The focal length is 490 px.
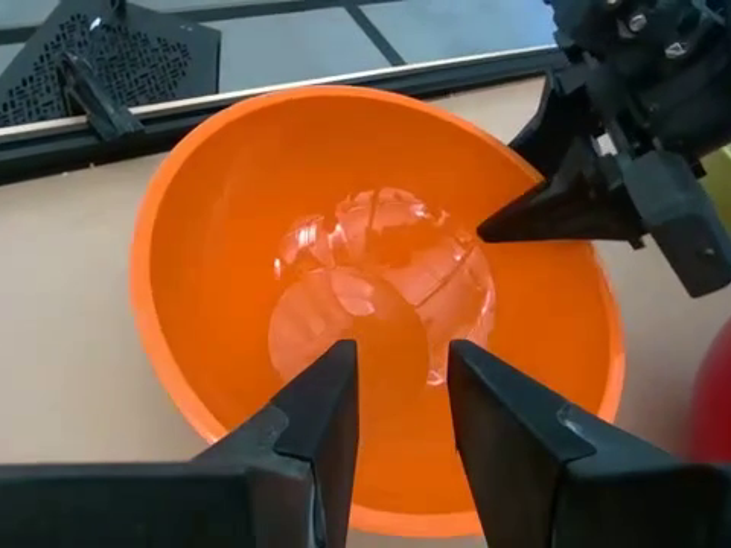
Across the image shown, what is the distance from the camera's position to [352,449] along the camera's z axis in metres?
0.092

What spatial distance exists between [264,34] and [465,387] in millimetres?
1807

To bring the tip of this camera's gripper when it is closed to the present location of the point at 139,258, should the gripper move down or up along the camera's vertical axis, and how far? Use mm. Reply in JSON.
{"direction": "up", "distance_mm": 26}

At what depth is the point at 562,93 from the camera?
25.7cm

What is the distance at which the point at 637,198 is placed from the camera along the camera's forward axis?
195 mm

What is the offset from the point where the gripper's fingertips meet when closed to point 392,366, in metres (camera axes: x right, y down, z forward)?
(0.007, 0.031, 0.167)

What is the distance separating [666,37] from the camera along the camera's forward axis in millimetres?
197

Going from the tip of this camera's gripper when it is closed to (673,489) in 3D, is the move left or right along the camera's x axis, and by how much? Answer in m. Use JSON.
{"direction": "right", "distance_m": 0.017}

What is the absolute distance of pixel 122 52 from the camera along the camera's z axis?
729mm

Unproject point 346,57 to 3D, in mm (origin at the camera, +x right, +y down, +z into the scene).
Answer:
(-67, -759, 1729)

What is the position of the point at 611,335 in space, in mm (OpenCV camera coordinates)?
(116, 29, 232)

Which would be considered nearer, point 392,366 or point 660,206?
point 660,206

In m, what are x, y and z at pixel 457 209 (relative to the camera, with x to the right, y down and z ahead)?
(0.054, -0.038, 0.289)

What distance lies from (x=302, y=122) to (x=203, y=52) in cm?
63.8

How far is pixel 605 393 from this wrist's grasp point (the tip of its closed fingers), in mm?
147

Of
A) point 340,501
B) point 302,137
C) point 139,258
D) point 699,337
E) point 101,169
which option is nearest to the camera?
point 340,501

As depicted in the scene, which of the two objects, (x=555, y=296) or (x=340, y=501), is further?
(x=555, y=296)

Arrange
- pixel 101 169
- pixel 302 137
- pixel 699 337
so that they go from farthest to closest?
pixel 699 337
pixel 101 169
pixel 302 137

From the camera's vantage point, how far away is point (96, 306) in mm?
264

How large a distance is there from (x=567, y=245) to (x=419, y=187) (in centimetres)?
8.8

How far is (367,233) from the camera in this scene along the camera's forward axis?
0.960 feet

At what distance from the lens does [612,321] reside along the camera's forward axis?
23.6 cm

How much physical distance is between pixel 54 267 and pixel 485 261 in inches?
9.60

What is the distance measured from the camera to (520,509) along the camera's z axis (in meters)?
0.071

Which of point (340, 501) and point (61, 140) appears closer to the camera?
point (340, 501)

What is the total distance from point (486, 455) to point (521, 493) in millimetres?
13

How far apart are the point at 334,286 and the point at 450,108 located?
9.67 inches
